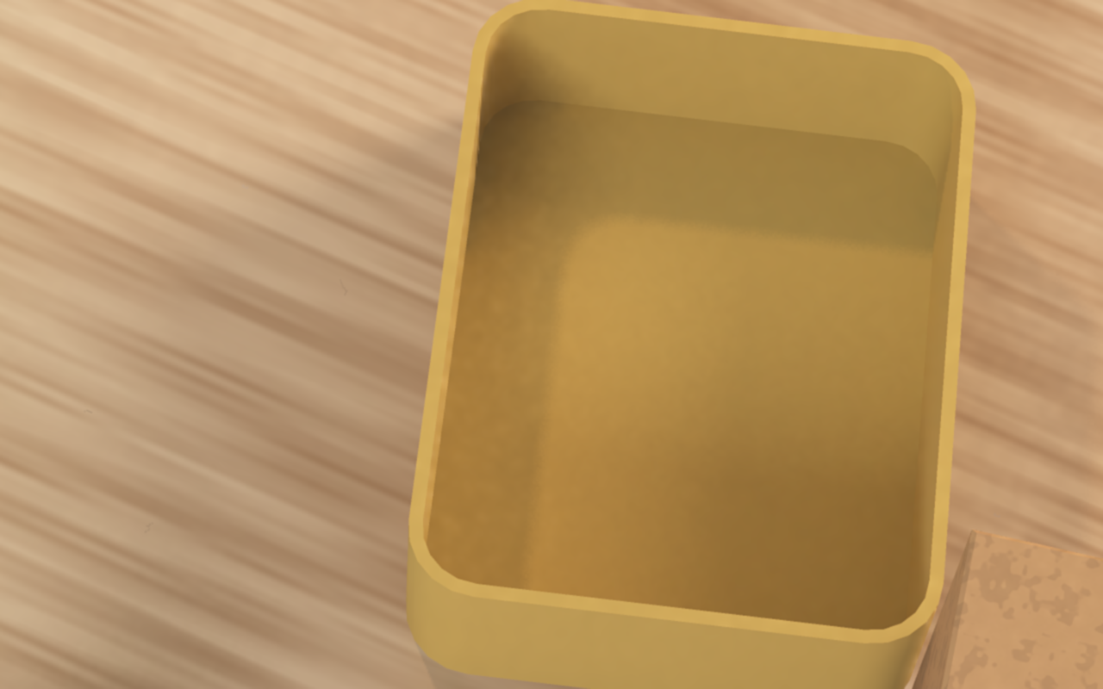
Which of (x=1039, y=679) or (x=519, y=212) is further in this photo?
(x=519, y=212)

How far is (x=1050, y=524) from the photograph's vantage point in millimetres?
683

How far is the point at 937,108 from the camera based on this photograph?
2.273 feet

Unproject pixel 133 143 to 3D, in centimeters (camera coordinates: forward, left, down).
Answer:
(70.8, 7.8, -3.7)

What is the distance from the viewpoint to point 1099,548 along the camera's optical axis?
682 mm

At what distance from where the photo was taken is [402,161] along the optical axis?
709mm

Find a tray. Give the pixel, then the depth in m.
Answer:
(693, 355), 0.691 m

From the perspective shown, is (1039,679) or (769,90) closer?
(1039,679)

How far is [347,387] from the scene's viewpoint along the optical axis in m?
0.69

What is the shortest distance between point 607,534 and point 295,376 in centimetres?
6.4

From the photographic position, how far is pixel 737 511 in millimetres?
678

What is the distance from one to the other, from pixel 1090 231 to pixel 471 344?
118 millimetres

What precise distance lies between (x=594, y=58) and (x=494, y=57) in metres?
0.02

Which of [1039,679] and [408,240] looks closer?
[1039,679]

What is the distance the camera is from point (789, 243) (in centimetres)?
70.2

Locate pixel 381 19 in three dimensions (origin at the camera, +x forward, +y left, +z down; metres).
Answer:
(0.722, 0.032, -0.062)

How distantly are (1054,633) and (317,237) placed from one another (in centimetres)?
17.5

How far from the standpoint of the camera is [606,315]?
0.69 meters
